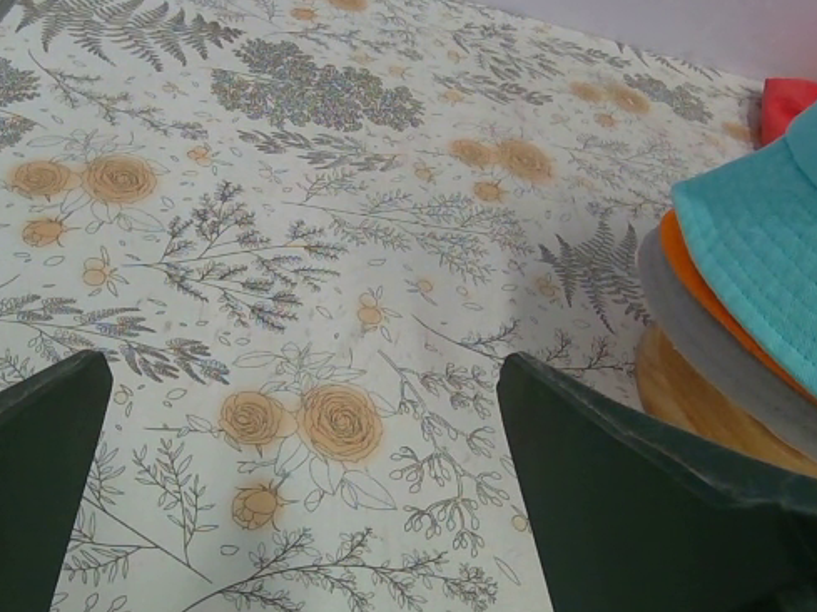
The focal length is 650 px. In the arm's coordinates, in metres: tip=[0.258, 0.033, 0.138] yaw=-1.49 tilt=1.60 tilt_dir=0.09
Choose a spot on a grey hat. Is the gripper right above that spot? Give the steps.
Grey hat: at (694, 331)
Going straight down, the gripper lands at: (236, 557)
Offset right in the picture ~ 0.167 m
Offset up in the picture ~ 0.070 m
Picture right, in the arm's axes = (cos(yaw), sin(yaw)) = (cos(-1.49), sin(-1.49)) = (0.081, -0.997)
Picture up, in the arm's axes = (-sin(yaw), cos(yaw)) = (0.997, 0.081)
Move = offset right * picture right + offset up * picture up = 0.167 * (0.081, -0.997) + 0.070 * (0.997, 0.081) = (0.083, -0.161) m
Goal = tip + move = (0.258, 0.033) + (0.083, -0.161) = (0.341, -0.128) m
Length of the move = sqrt(0.083**2 + (-0.161)**2) = 0.181 m
Lined up (within 0.02 m)? 0.181 >= 0.02, so no
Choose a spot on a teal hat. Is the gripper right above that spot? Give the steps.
Teal hat: at (766, 219)
Going straight down, the gripper lands at: (236, 557)
Offset right in the picture ~ 0.179 m
Offset up in the picture ~ 0.095 m
Picture right, in the arm's axes = (cos(yaw), sin(yaw)) = (cos(-1.49), sin(-1.49)) = (0.081, -0.997)
Picture up, in the arm's axes = (-sin(yaw), cos(yaw)) = (0.997, 0.081)
Move = offset right * picture right + offset up * picture up = 0.179 * (0.081, -0.997) + 0.095 * (0.997, 0.081) = (0.109, -0.171) m
Goal = tip + move = (0.258, 0.033) + (0.109, -0.171) = (0.367, -0.138) m
Length of the move = sqrt(0.109**2 + (-0.171)**2) = 0.203 m
Lined up (within 0.02 m)? 0.203 >= 0.02, so no
